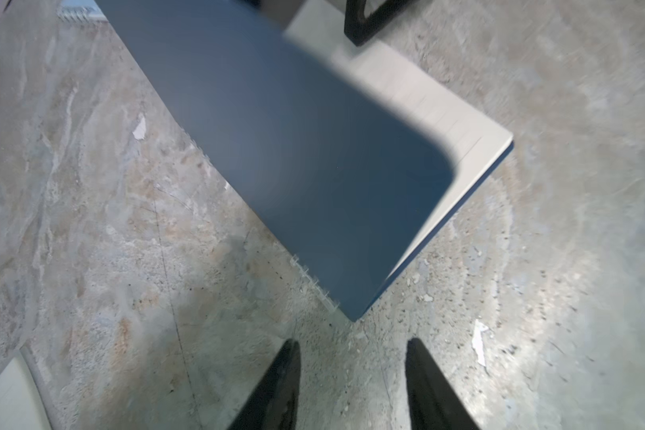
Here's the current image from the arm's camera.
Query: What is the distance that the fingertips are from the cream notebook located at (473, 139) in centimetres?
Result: I'd put it at 14.1cm.
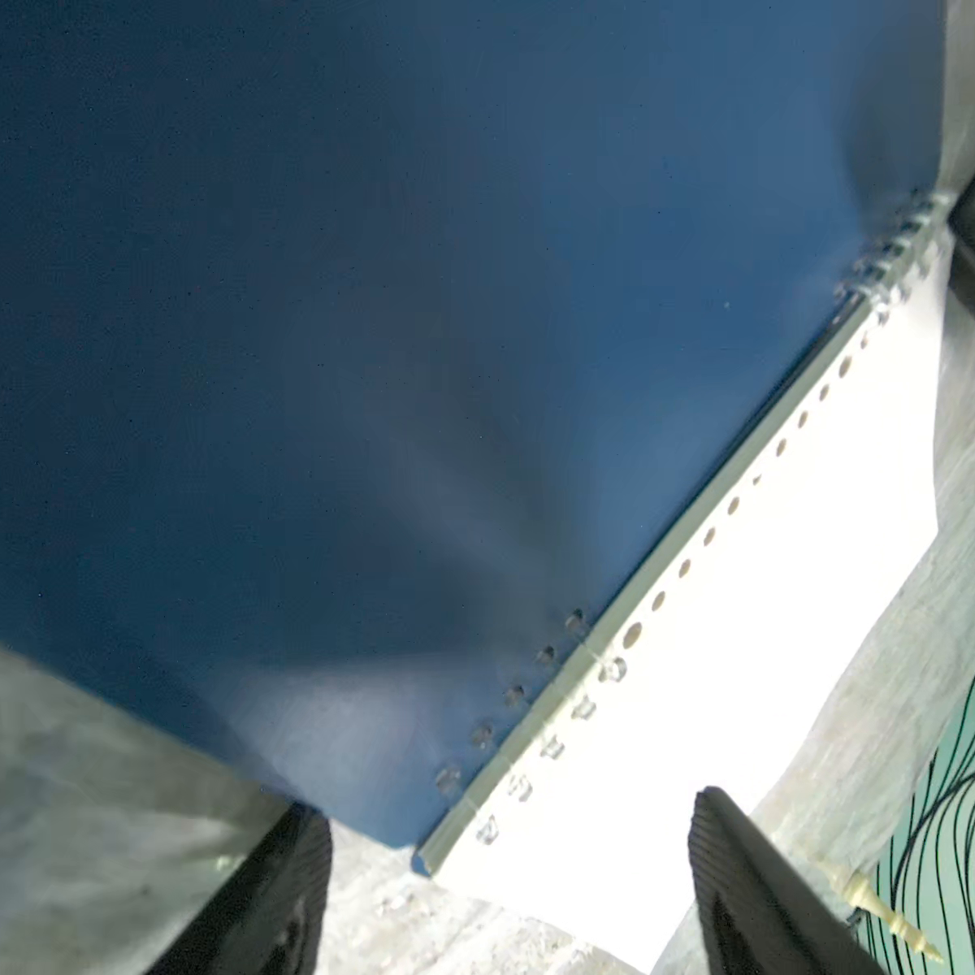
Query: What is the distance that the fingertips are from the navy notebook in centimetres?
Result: I'd put it at 8.0cm.
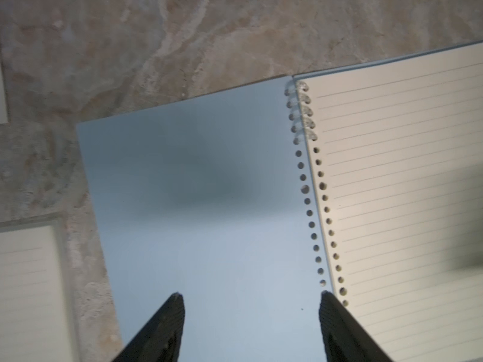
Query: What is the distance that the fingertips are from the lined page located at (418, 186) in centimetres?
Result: I'd put it at 17.2cm.
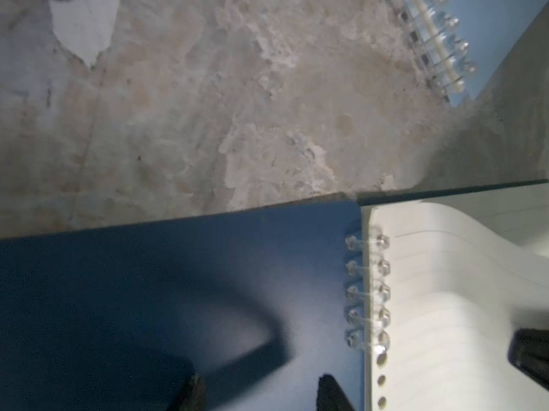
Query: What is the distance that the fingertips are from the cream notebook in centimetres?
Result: I'd put it at 11.9cm.
